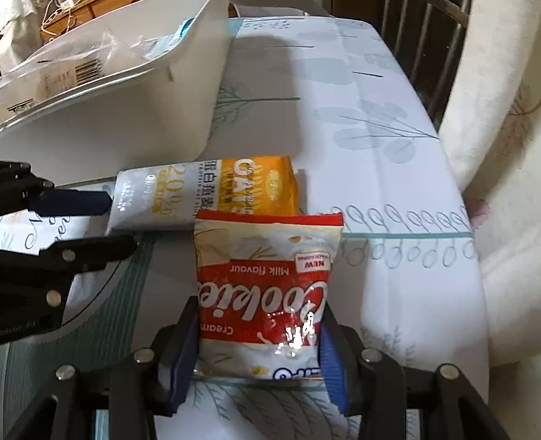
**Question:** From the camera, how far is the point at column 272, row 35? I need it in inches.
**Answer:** About 11.9 inches.

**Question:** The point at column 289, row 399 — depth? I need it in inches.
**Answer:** About 4.4 inches.

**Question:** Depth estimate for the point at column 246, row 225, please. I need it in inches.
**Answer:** About 4.7 inches.

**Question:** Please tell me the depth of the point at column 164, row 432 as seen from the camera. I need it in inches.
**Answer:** About 4.0 inches.

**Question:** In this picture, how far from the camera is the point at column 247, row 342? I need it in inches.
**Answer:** About 3.9 inches.

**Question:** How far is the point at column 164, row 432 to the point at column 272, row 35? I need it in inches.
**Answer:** About 16.1 inches.

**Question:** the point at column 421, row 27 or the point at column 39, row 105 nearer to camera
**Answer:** The point at column 39, row 105.

